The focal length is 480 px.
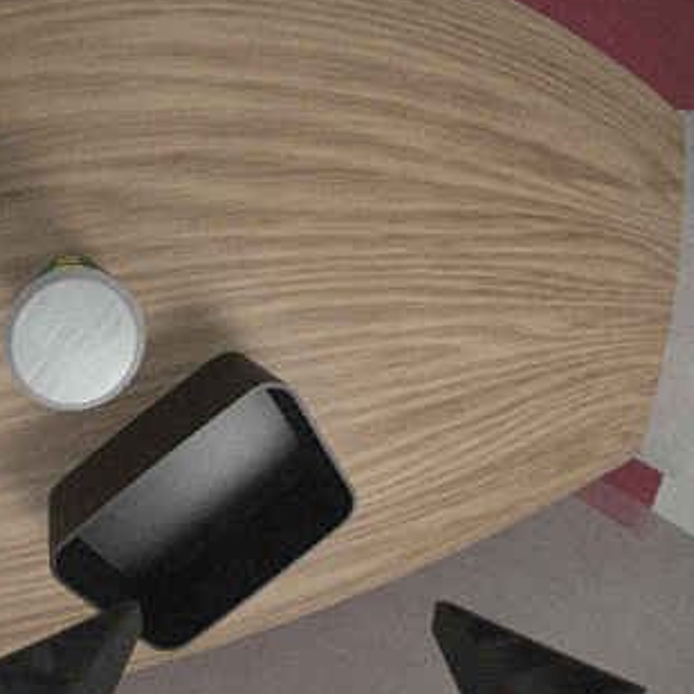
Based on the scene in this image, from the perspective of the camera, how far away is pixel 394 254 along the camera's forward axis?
375 millimetres

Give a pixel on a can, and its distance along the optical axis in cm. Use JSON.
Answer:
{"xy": [72, 335], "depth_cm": 14.5}

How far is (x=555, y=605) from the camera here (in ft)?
2.093

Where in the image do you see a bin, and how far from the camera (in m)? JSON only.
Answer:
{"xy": [198, 501], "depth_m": 0.329}

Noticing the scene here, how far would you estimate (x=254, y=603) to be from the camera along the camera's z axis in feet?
1.266

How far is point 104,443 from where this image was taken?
0.931 ft

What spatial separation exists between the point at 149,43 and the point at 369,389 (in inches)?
12.06

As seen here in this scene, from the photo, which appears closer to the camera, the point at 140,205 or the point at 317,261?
the point at 140,205

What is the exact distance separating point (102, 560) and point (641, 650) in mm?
749

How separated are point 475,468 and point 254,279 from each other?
0.324 m

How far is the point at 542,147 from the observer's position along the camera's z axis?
0.441 meters

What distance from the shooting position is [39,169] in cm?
22.8

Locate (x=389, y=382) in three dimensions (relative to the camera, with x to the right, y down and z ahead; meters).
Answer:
(0.036, 0.030, 0.403)

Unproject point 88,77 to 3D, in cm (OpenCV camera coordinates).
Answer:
(-14.3, -17.3, 22.9)

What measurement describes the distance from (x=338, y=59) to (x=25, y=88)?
0.208 metres

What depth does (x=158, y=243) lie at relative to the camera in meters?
0.278

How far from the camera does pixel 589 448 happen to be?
0.648 meters
